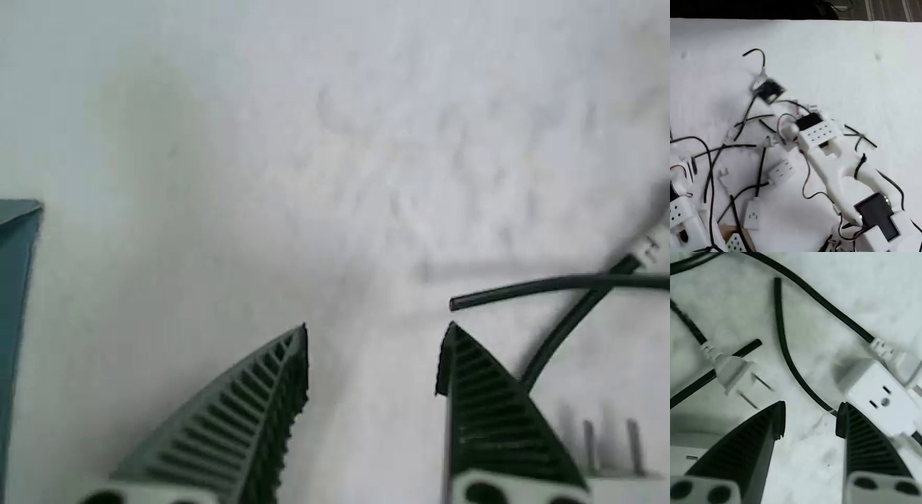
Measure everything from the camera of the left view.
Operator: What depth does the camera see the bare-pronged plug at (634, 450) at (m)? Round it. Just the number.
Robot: 0.15
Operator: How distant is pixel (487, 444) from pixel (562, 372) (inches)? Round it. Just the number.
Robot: 3
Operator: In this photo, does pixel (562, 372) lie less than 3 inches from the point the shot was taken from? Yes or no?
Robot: no
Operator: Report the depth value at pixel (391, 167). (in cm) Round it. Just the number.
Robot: 17
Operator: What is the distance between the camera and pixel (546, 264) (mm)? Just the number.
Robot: 159
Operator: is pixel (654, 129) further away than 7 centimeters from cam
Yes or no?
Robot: yes
